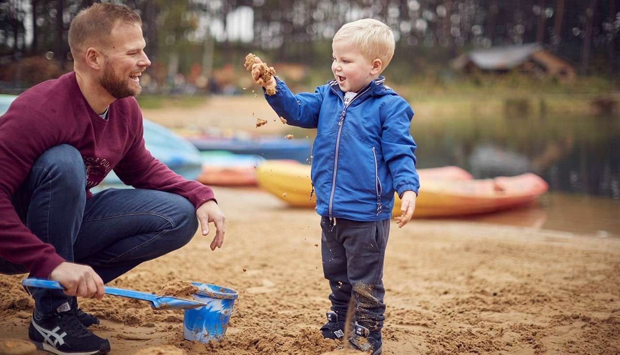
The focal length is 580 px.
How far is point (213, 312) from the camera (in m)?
2.186
